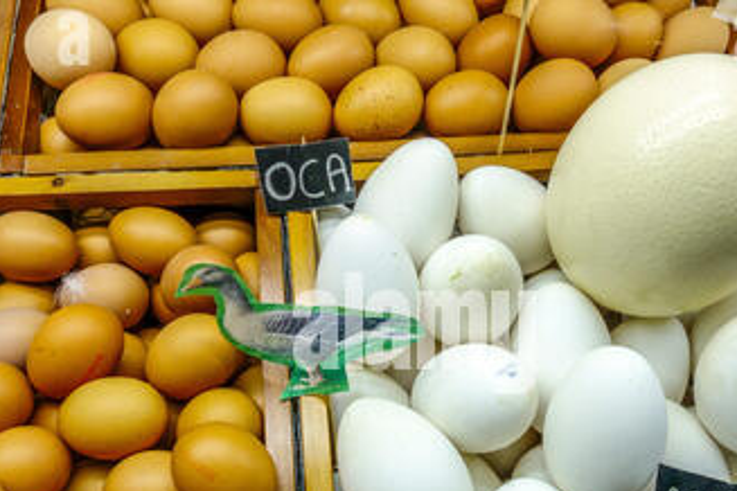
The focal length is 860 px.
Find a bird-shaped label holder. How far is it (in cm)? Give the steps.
Location: (298, 332)
Edges: (176, 293), (415, 341)
Size in pixels = sqrt((415 - 176)**2 + (341 - 293)**2) = 244 px
Real size ~ 12.8 cm
Distance from the camera = focal length * real size / size in pixels = 860 * 12.8 / 244 = 45.1 cm
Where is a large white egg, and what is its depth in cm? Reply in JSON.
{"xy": [679, 185], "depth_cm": 40.7}
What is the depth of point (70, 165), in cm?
56.3
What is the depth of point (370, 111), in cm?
60.1
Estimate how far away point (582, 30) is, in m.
0.627
